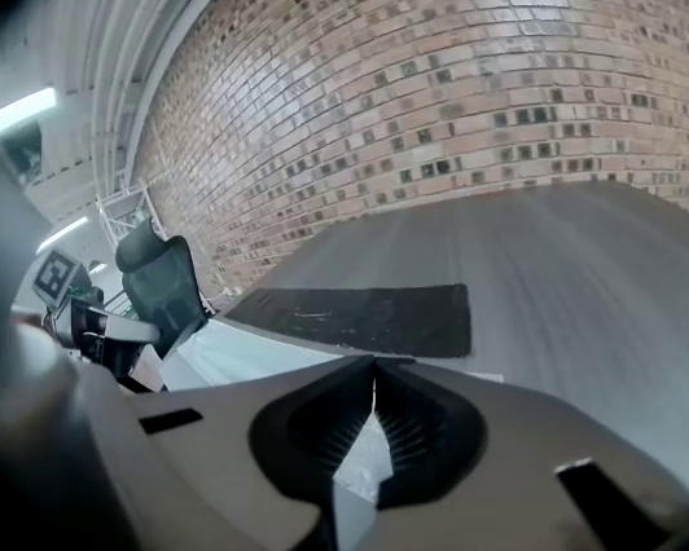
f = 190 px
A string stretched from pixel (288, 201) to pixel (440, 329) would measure 90.4 centimeters.
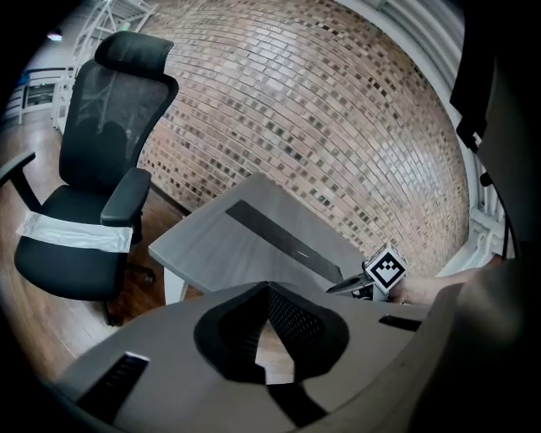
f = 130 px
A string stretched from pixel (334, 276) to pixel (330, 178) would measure 61.3 centimeters.
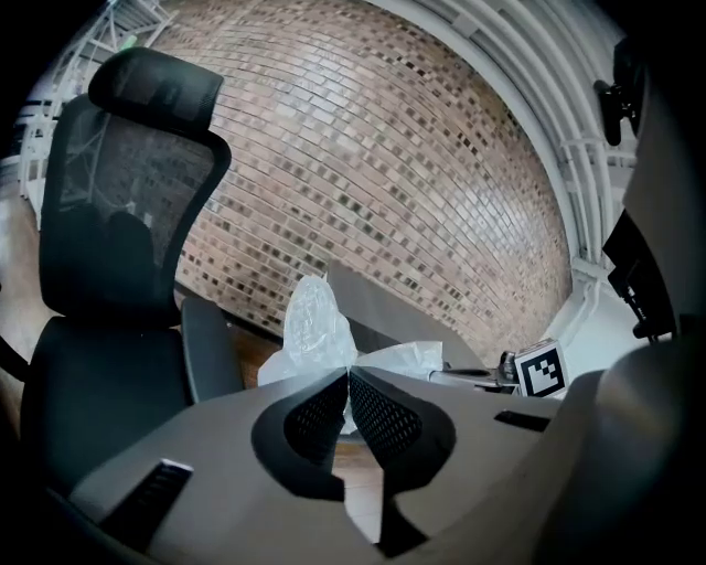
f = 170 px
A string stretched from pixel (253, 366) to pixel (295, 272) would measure 58.3 centimeters.
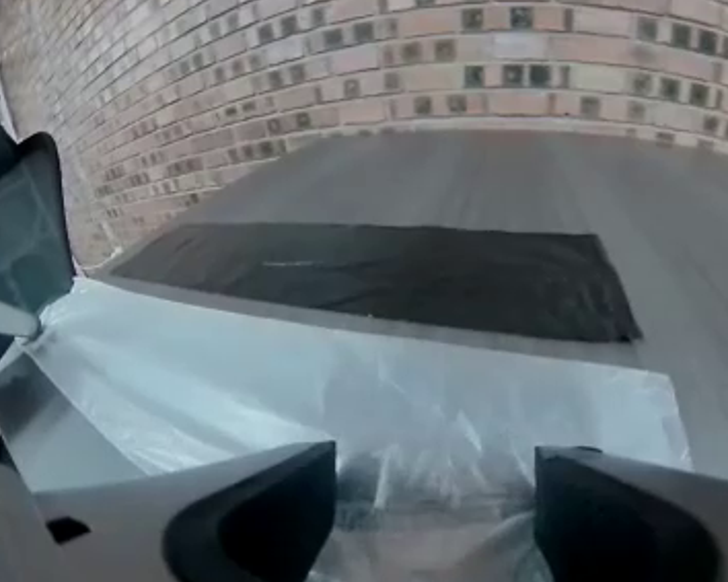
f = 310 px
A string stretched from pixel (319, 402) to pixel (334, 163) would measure 42.1 centimeters.
